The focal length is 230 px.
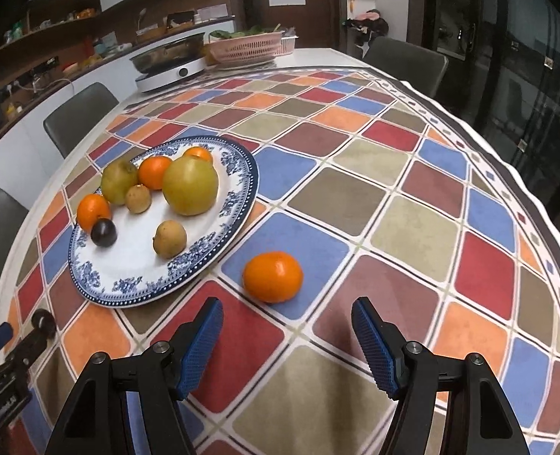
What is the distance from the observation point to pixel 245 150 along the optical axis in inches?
8.99

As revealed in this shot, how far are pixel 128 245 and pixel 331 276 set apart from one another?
17.5 centimetres

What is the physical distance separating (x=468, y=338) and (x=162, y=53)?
2.739ft

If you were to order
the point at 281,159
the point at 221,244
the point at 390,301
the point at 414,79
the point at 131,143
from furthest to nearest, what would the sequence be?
the point at 414,79
the point at 131,143
the point at 281,159
the point at 221,244
the point at 390,301

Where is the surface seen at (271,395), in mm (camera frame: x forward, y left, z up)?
(105, 6, -92)

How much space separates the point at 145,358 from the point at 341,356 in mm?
102

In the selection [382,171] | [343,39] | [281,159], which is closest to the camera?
[382,171]

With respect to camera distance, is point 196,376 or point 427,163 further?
point 427,163

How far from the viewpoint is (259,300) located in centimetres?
14.4

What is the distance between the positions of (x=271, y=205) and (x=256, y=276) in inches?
3.22

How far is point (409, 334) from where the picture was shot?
0.12 meters

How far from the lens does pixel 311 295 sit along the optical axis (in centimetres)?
14.3

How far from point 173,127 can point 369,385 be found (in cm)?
41.3

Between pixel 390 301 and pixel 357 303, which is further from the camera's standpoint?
pixel 390 301

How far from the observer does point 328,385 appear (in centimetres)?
10.6

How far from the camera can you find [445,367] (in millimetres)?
58

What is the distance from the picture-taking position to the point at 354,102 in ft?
1.11

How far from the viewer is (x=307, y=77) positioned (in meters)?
0.46

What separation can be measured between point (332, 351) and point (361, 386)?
0.03 meters

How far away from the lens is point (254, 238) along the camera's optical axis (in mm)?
175

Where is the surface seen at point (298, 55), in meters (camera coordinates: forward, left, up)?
(0.692, -0.063, 0.633)

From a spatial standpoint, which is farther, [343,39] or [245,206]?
[343,39]

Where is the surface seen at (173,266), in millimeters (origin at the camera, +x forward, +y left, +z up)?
(153, 76, -27)
